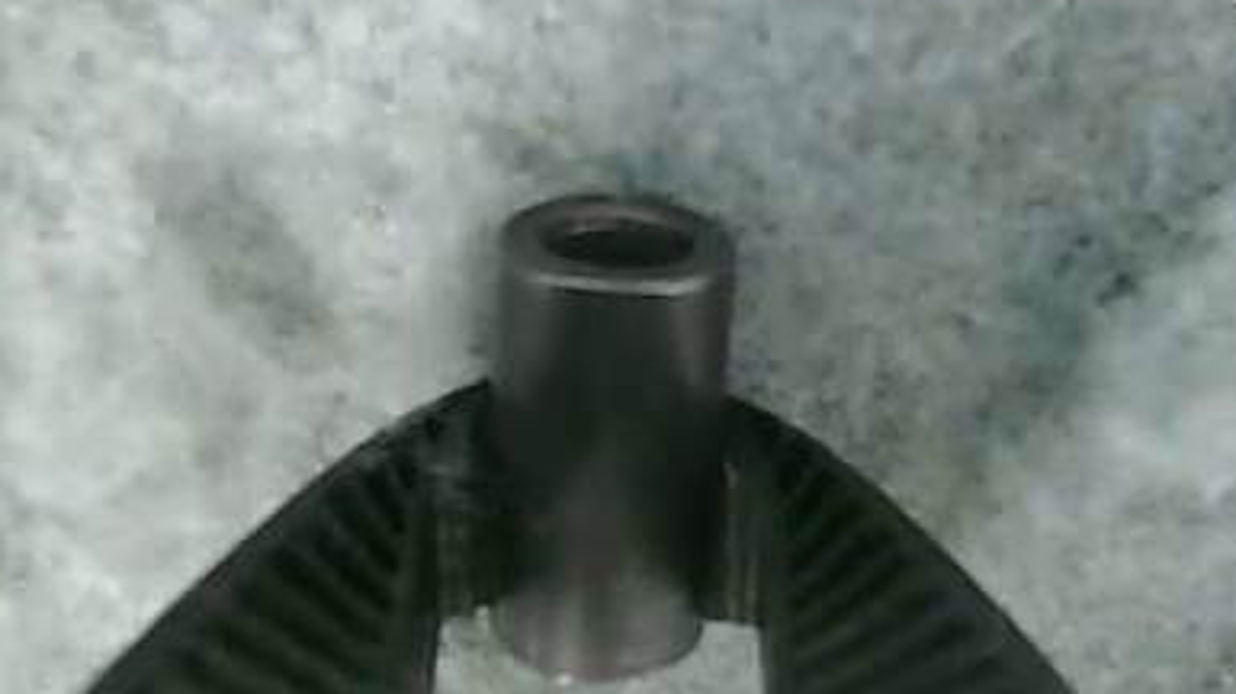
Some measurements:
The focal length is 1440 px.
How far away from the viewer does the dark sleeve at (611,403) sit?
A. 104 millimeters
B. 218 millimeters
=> A
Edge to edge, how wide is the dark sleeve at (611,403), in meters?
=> 0.017 meters.
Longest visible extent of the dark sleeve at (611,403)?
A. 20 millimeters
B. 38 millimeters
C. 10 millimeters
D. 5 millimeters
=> B
